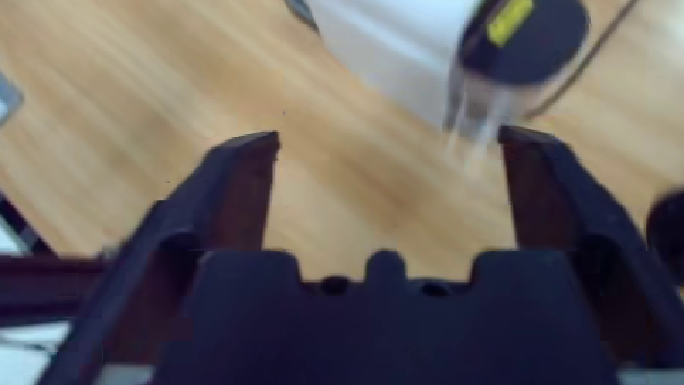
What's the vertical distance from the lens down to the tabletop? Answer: 45.5 cm.
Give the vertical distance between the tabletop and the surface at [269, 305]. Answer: 39.9 cm.
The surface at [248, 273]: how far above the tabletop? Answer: 39.6 cm.
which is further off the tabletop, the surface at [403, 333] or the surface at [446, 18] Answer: The surface at [403, 333].
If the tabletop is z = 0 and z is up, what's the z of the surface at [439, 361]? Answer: 40.3 cm.
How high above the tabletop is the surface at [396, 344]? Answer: 40.2 cm.
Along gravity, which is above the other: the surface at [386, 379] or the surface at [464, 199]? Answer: The surface at [386, 379].
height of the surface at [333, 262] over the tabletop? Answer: 0.0 cm.
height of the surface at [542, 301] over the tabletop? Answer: 39.7 cm.
